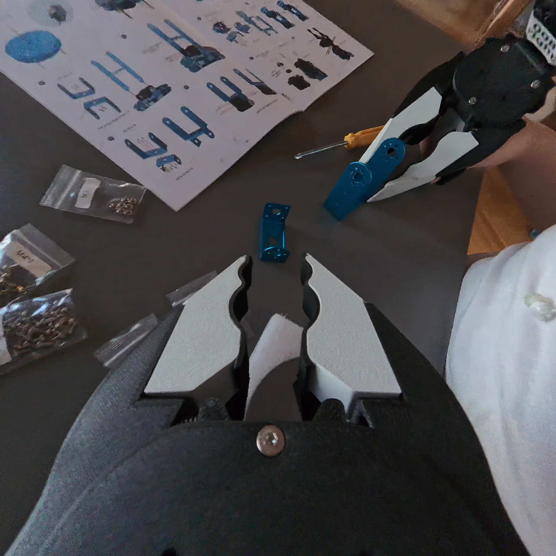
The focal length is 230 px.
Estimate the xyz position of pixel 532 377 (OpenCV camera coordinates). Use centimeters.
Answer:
(18.9, 7.4, 17.4)

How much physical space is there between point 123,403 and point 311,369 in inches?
2.04

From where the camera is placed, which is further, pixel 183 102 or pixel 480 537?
pixel 183 102

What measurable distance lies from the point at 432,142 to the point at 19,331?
0.41m

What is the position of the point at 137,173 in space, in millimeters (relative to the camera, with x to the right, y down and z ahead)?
(-126, -94, 209)

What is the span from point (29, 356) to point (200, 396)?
0.16 metres

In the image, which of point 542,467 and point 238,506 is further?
point 542,467

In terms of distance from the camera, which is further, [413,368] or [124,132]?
[124,132]

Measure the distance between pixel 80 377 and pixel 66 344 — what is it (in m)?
0.02

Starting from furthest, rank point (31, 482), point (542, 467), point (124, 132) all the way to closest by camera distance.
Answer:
point (124, 132)
point (542, 467)
point (31, 482)

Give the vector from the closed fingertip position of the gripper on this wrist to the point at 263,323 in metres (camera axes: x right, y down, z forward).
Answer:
(-0.011, 0.051, 0.037)

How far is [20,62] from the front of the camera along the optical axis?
21.9cm

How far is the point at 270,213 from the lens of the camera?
0.693 feet

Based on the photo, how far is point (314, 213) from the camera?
239mm

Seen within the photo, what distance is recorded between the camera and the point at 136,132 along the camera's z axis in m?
0.22

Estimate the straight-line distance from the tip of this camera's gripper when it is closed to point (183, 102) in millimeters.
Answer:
212

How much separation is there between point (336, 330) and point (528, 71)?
0.947ft

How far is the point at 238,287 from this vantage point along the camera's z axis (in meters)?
0.10

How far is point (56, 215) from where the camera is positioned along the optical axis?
182 mm

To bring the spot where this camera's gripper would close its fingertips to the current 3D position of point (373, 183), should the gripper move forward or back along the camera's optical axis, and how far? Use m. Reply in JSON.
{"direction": "forward", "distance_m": 0.085}

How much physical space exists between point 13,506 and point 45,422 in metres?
0.04

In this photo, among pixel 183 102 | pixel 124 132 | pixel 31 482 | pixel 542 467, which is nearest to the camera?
pixel 31 482

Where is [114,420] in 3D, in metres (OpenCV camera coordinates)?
(-0.040, 0.035, 0.058)

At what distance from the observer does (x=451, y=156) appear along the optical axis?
221 millimetres

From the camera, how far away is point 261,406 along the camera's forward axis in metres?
0.17

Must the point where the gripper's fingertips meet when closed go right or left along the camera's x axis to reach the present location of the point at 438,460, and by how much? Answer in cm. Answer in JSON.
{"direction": "right", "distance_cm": 3.5}

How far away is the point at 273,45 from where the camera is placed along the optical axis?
0.32m
